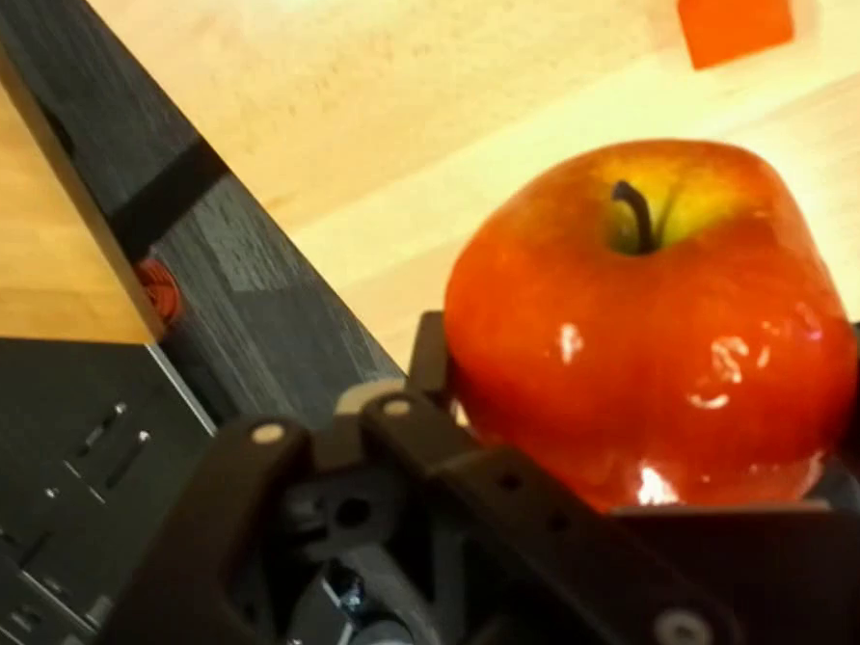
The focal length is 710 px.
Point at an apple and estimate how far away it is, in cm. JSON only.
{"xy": [648, 331], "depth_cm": 12.1}
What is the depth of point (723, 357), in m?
0.12
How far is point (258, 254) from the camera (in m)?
1.61
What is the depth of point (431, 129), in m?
0.33
